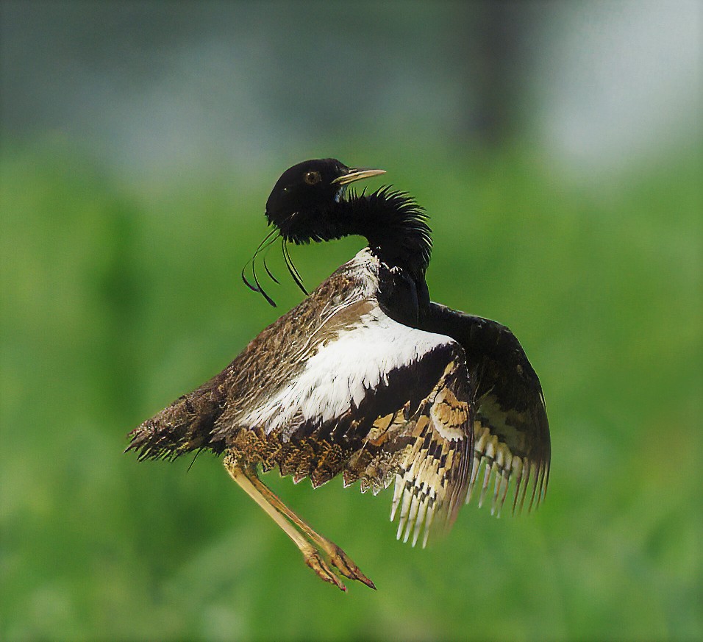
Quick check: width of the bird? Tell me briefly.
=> The estimated width of the bird is 270 mm.
